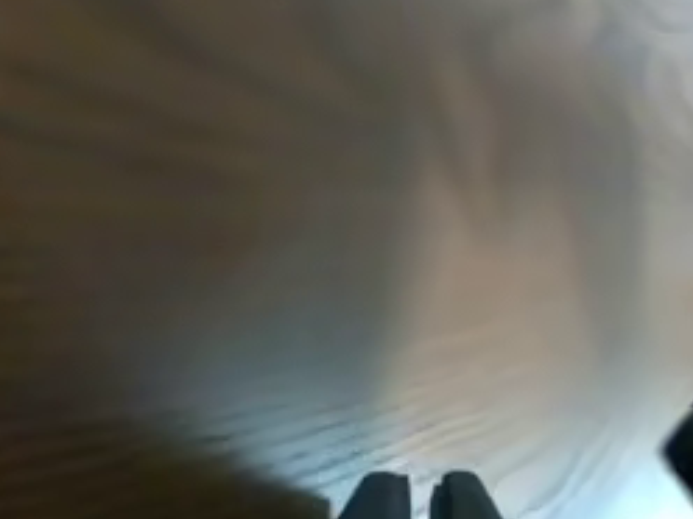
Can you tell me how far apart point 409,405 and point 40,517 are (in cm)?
17.2

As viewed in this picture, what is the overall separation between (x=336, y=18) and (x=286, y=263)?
7.9 centimetres

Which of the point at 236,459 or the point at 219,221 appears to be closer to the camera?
the point at 219,221

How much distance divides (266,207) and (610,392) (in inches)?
15.23

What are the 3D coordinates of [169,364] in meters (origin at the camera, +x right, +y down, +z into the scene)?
(-0.047, 0.028, 0.250)

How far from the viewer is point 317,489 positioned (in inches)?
12.55

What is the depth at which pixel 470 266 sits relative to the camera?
39.1 cm

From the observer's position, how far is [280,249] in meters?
0.280

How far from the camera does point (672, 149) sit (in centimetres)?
62.7

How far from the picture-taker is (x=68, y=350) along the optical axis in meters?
0.221

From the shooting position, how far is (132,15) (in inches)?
8.57

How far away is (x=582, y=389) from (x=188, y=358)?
34.1 centimetres

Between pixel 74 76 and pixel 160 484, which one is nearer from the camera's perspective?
pixel 74 76

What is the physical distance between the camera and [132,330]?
0.236m

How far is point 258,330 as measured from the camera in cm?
27.8

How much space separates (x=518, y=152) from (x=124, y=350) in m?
0.233

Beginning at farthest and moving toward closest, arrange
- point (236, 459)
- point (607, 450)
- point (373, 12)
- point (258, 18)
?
point (607, 450) > point (373, 12) > point (236, 459) > point (258, 18)

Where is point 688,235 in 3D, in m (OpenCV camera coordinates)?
(0.272, -0.019, 0.702)

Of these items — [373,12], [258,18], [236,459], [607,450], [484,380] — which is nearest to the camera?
[258,18]

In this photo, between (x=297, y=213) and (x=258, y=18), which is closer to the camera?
(x=258, y=18)

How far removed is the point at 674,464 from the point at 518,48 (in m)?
0.212

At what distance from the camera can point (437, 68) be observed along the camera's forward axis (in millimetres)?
339

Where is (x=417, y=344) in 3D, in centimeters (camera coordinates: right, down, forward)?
(2.9, 3.3, 36.1)
